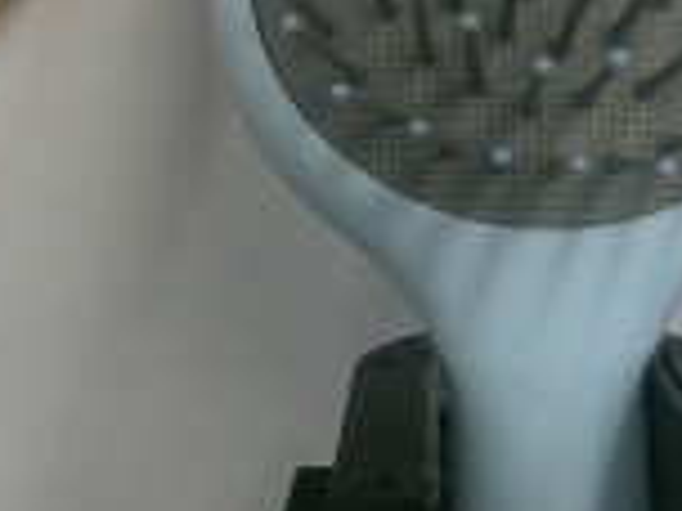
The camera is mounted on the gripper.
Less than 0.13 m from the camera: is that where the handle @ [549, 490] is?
yep
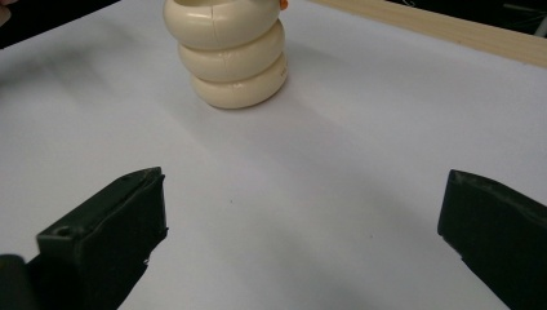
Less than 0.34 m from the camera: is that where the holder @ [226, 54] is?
yep
